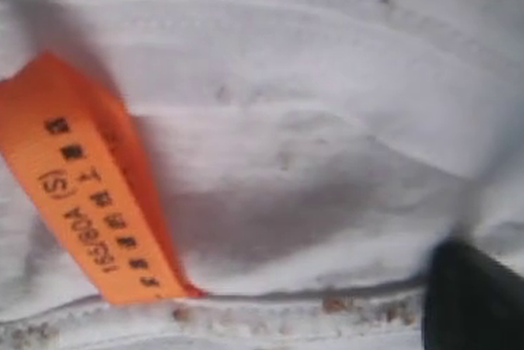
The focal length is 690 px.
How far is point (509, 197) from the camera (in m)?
0.107
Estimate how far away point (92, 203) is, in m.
0.099
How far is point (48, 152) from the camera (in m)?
0.095
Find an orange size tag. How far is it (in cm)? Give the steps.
Location: (94, 183)
Edge pixels: (46, 224), (150, 157)
Apparent size = √((150 − 46)² + (224 − 157)²) = 124 px
Real size ≈ 1.8 cm
Distance = focal length × real size / apparent size = 690 × 1.8 / 124 = 10.0 cm
